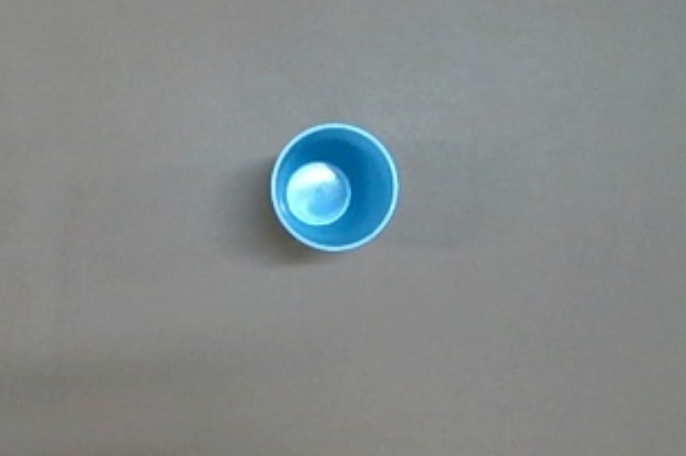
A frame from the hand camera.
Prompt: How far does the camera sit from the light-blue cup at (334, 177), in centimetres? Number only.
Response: 62.8

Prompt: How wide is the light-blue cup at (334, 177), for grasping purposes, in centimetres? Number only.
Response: 8.8

